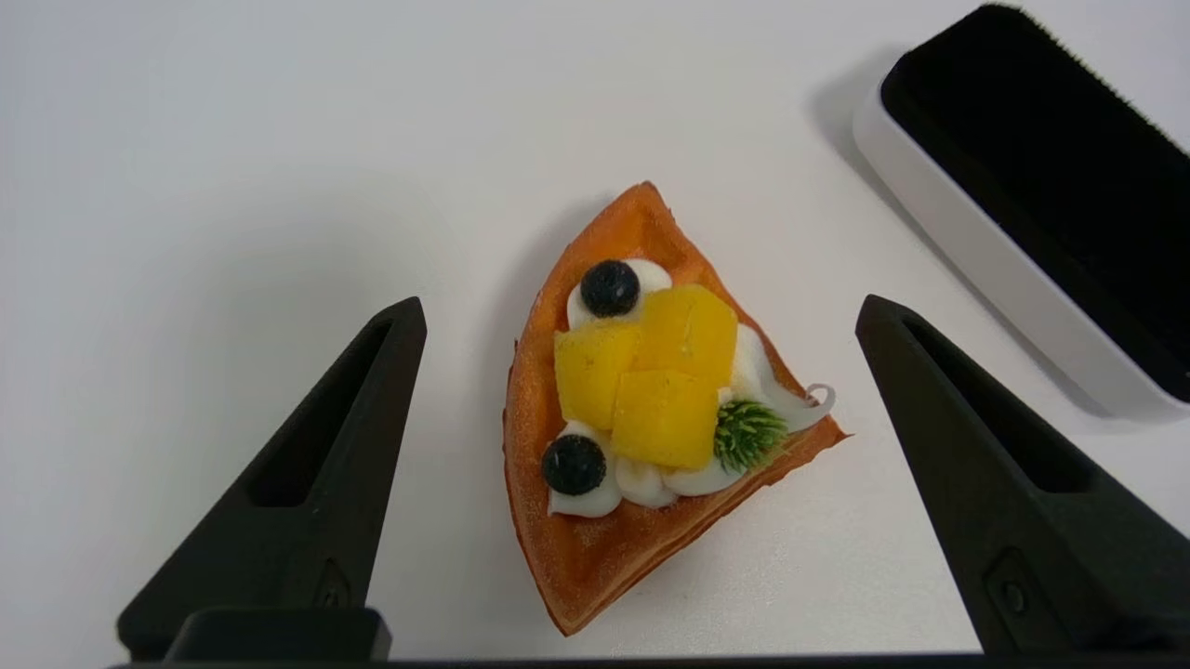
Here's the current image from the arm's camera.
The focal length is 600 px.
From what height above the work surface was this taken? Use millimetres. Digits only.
171

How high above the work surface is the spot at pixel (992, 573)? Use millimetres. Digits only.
87

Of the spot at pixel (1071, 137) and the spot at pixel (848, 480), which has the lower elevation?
spot at pixel (848, 480)

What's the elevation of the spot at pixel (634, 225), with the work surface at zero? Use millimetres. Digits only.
37

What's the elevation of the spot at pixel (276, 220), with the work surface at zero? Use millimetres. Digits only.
0

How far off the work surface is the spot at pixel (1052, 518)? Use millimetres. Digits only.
99

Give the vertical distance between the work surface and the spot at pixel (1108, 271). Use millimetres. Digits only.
28

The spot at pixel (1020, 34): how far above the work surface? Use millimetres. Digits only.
32

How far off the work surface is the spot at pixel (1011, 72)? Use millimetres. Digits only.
31

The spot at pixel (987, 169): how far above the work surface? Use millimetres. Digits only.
28

